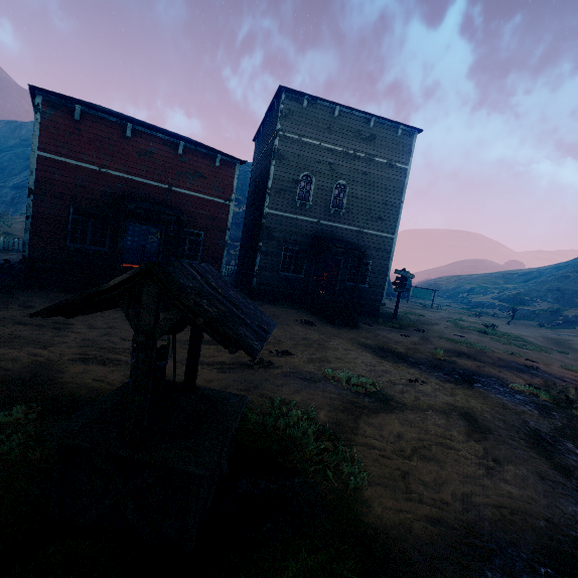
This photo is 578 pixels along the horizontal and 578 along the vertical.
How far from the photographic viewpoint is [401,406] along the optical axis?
6.49m

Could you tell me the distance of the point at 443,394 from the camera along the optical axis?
7.75 metres

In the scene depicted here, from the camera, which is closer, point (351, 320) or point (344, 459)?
point (344, 459)

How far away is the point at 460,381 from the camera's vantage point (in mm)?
9180

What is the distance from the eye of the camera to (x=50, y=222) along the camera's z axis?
39.4 feet

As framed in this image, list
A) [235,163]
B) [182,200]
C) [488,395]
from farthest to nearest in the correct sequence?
[235,163] → [182,200] → [488,395]

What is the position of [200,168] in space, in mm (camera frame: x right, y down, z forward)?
(-4113, -5606, 14964)

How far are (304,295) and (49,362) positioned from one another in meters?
13.5

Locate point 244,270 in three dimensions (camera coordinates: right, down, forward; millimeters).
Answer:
(-2944, -1217, 21028)

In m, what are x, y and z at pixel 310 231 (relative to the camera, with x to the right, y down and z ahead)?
(1.18, -3.18, 17.82)

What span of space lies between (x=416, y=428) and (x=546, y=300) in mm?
51424

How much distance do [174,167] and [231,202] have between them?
9.99ft

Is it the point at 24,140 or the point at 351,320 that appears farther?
the point at 24,140

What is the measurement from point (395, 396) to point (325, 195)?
13.1 m

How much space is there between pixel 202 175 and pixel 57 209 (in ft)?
20.0

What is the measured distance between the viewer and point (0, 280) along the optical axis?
12.3 metres

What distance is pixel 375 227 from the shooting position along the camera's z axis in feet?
61.9

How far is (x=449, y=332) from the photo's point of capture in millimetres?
19469

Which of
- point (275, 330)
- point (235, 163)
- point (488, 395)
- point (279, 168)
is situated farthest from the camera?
point (279, 168)

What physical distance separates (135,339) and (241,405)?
1.71 meters

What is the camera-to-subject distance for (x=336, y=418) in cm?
556

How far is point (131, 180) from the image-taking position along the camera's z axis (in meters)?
13.4

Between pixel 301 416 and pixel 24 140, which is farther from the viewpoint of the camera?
pixel 24 140
